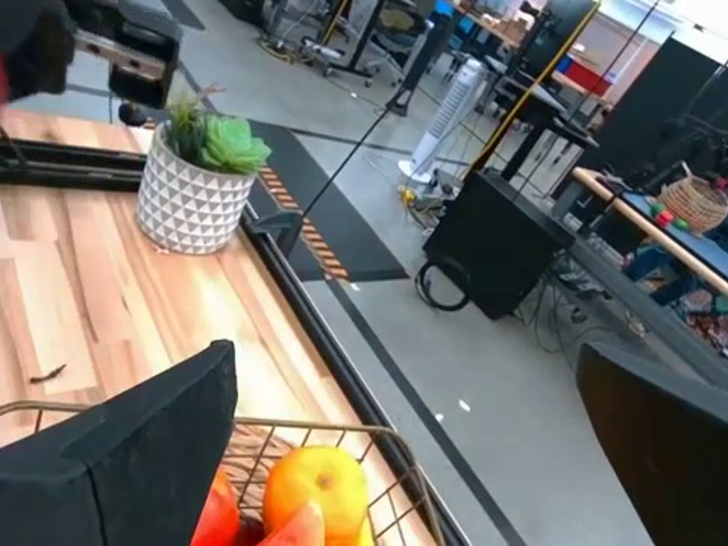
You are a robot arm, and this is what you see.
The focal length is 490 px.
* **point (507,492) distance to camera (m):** 1.735
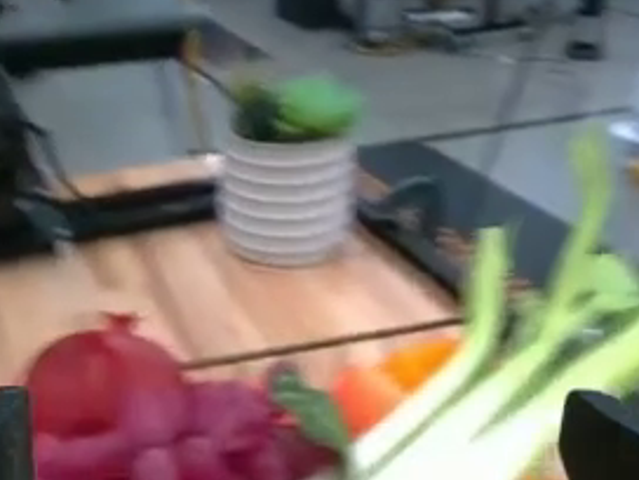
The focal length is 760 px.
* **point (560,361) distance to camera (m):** 0.344
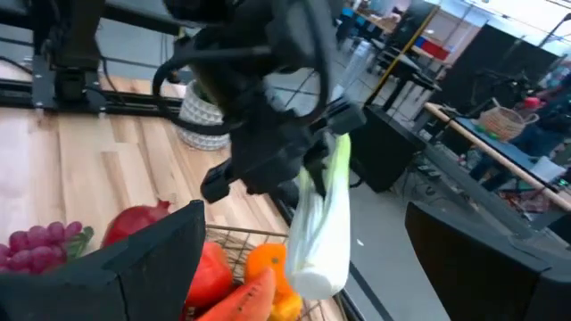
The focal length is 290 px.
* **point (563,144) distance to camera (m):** 2.379
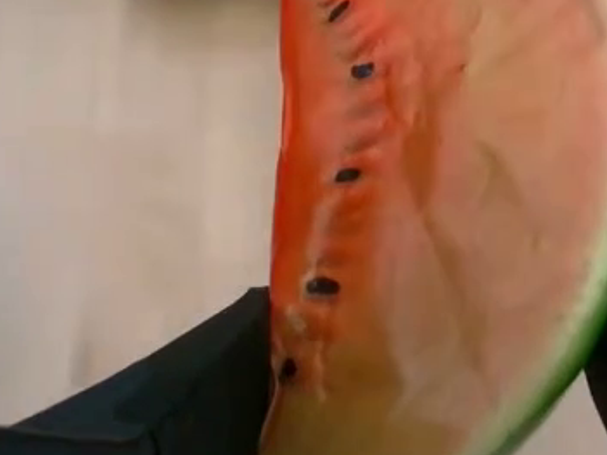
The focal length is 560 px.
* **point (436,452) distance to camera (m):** 0.076
